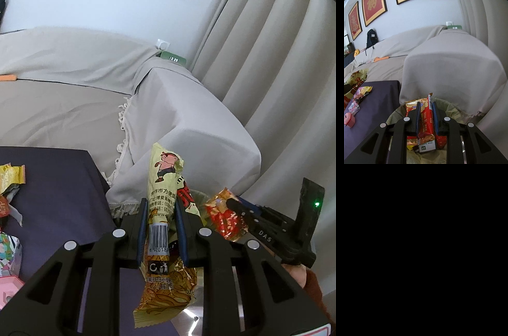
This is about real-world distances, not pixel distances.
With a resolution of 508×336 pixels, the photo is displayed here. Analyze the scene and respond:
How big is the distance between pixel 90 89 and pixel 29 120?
35.5 centimetres

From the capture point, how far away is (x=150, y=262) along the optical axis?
0.274 ft

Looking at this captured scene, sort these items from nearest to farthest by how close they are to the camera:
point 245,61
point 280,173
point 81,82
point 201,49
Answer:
point 280,173 < point 245,61 < point 81,82 < point 201,49

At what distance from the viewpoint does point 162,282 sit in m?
0.076

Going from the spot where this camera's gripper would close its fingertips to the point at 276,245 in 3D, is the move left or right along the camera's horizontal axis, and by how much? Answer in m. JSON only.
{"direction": "right", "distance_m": 0.143}

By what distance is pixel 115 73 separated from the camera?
2.148ft

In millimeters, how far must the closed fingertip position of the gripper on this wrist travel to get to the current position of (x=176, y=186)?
25

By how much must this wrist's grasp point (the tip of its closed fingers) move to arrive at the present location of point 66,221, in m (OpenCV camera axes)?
(-0.151, 0.052, 0.070)

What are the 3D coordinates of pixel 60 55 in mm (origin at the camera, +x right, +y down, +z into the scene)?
(-522, -553, 493)

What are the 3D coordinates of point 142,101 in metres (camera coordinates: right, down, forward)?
(-0.095, -0.250, 0.552)

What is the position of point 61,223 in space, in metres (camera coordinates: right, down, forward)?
(-0.163, 0.086, 0.195)

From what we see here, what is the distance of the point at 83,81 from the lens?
24.15 inches

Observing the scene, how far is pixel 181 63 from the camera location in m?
0.757

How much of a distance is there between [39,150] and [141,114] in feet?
1.121

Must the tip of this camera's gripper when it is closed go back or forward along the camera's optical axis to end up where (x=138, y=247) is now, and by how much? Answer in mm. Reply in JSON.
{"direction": "back", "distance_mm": 62}

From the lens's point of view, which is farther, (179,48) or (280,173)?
(179,48)

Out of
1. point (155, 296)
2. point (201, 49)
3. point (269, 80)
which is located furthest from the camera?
point (201, 49)

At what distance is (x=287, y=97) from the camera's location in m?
0.306

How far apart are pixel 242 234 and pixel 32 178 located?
1.269 feet

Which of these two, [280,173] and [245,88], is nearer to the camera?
[280,173]

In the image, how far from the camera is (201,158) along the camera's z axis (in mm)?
329

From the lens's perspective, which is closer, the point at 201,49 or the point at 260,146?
the point at 260,146

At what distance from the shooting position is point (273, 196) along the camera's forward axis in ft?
1.156

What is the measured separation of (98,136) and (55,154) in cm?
16.9

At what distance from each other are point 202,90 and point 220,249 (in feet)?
1.819

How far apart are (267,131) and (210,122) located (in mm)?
208

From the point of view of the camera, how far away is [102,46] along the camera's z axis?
553 millimetres
